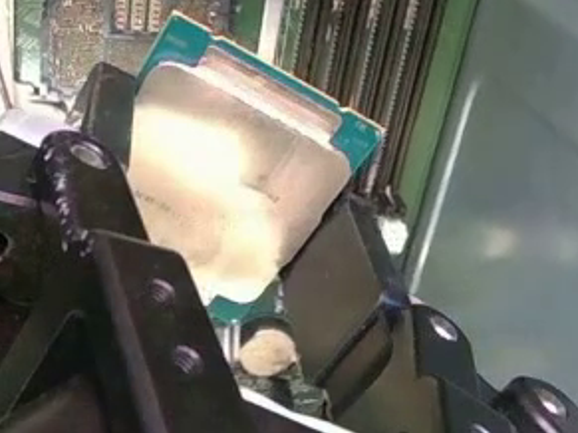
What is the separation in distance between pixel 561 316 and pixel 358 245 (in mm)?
65

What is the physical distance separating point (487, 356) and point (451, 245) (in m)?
0.038

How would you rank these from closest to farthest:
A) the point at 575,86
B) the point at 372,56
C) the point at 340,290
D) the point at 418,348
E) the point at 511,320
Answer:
1. the point at 418,348
2. the point at 340,290
3. the point at 575,86
4. the point at 511,320
5. the point at 372,56

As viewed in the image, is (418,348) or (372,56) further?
(372,56)

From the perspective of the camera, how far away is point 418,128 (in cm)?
23.7

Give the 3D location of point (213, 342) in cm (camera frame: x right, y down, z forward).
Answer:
(-0.8, 1.3, 8.2)

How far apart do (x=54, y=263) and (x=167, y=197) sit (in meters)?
0.052

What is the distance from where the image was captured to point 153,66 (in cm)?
13.3

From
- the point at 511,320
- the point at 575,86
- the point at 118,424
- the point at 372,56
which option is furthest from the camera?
the point at 372,56

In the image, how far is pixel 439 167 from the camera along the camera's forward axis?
0.244 m

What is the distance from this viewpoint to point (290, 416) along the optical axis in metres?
0.091

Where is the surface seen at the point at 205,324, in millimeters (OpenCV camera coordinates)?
(-9, 12, 84)

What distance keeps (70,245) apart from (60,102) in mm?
134

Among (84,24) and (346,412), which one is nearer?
(346,412)

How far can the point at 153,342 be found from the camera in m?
0.076

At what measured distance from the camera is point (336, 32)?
219mm

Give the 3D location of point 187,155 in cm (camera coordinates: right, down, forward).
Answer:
(-1.8, -1.1, 14.1)

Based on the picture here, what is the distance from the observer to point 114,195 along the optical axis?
10.2 centimetres

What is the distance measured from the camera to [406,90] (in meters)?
0.229

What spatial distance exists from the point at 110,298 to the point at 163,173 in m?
0.065

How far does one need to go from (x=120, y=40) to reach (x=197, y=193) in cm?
8.2

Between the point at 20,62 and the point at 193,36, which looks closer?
the point at 193,36

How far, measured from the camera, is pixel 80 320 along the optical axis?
0.084m
